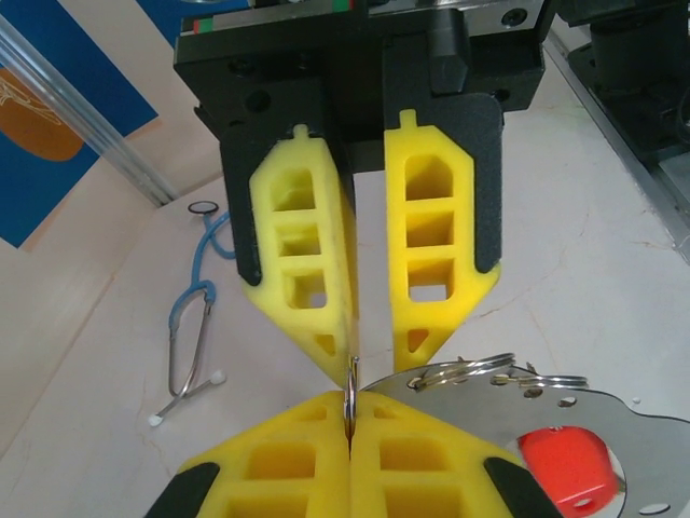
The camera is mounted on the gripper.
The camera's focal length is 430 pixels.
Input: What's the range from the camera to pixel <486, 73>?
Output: It's 4.6 inches away.
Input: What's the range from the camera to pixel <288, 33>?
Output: It's 3.9 inches away.
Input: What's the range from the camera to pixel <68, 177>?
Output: It's 28.7 inches away.
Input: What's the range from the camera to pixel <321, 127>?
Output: It's 3.9 inches away.
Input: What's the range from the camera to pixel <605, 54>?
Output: It's 13.3 inches away.
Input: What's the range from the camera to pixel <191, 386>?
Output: It's 16.0 inches away.
